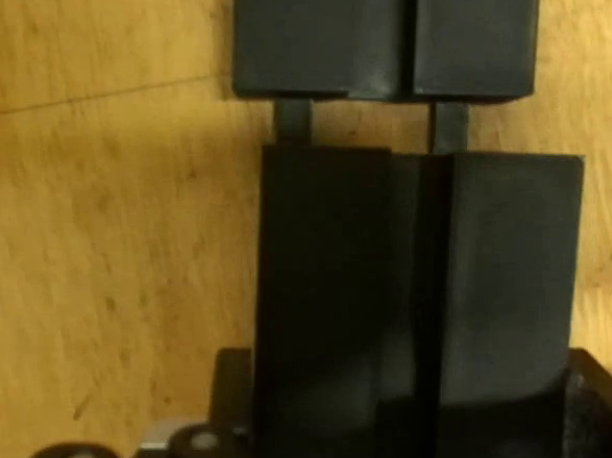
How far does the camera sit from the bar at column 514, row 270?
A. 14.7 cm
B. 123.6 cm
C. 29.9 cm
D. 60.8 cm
A
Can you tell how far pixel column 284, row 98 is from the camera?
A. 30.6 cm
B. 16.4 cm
B
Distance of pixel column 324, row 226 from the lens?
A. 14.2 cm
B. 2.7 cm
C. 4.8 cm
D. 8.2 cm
A
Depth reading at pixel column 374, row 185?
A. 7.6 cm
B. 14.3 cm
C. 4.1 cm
B
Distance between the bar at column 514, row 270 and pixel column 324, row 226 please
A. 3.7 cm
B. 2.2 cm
A
